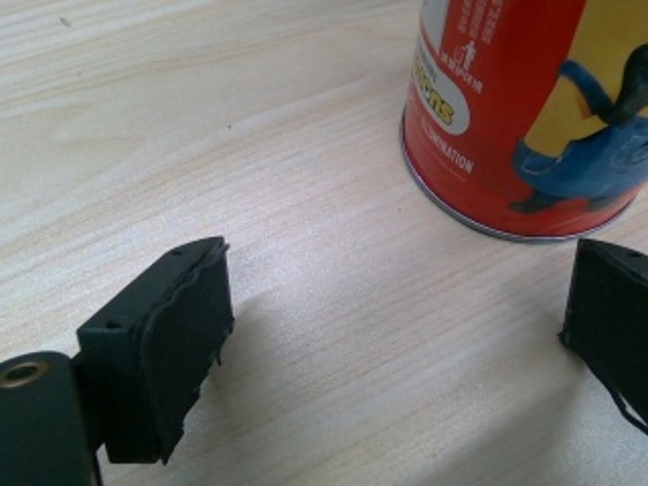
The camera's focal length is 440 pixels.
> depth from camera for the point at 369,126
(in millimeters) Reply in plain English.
Estimated at 130 millimeters.
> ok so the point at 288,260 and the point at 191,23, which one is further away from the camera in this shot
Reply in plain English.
The point at 191,23.
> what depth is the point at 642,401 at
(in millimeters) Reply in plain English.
Estimated at 65 millimeters.
